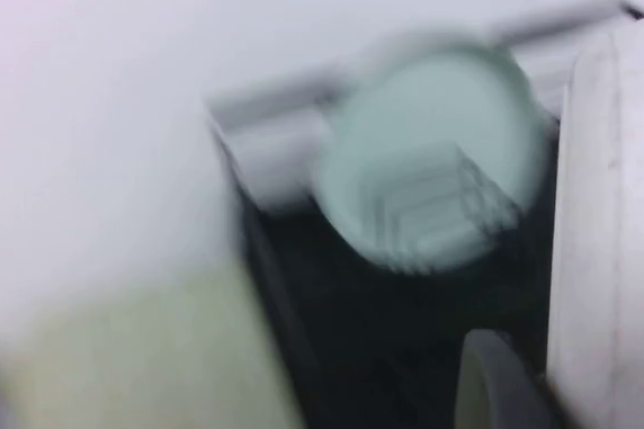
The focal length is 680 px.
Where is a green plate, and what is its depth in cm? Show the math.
Position in the image: (432, 166)
Edge pixels: (346, 238), (525, 75)
Size in the image = √((525 − 346)² + (238 − 75)²) = 242 px
Real size ≈ 19.1 cm
Depth = focal length × real size / size in the image = 680 × 19.1 / 242 = 53.7 cm
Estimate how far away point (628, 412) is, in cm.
9.6
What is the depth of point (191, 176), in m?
0.671
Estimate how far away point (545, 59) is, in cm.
69.7
